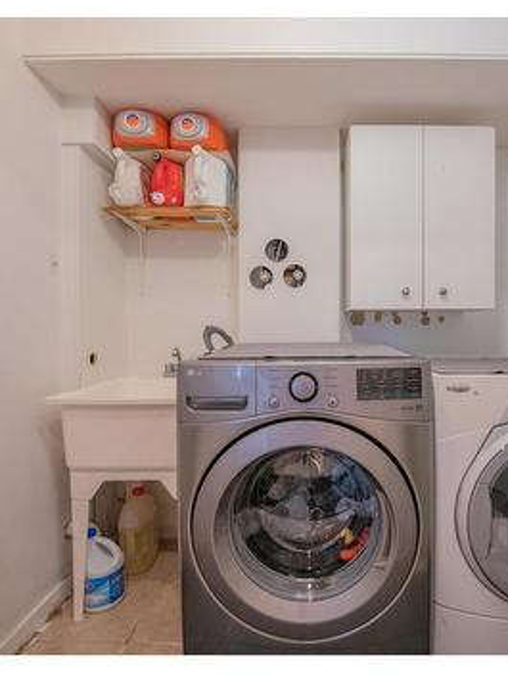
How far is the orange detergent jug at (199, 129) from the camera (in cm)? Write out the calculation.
Edges: (169, 130), (227, 132)
Real span ≈ 23.8 cm
Apparent span = √((227 − 169)² + (132 − 130)²) = 58 px
Focal length ≈ 380 px
Depth = focal length × real span ÷ apparent span = 380 × 23.8 ÷ 58 = 155.9 cm
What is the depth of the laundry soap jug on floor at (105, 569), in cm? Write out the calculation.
Edges: (95, 526), (95, 612)
Real span ≈ 32.0 cm
Apparent span = 612 − 526 = 86 px
Depth = focal length × real span ÷ apparent span = 380 × 32.0 ÷ 86 = 141.4 cm
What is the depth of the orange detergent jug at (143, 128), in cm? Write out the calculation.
Edges: (110, 127), (169, 127)
Real span ≈ 23.7 cm
Apparent span = 169 − 110 = 59 px
Depth = focal length × real span ÷ apparent span = 380 × 23.7 ÷ 59 = 152.6 cm
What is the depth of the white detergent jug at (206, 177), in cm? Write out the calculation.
Edges: (199, 145), (199, 207)
Real span ≈ 25.2 cm
Apparent span = 207 − 145 = 62 px
Depth = focal length × real span ÷ apparent span = 380 × 25.2 ÷ 62 = 154.5 cm
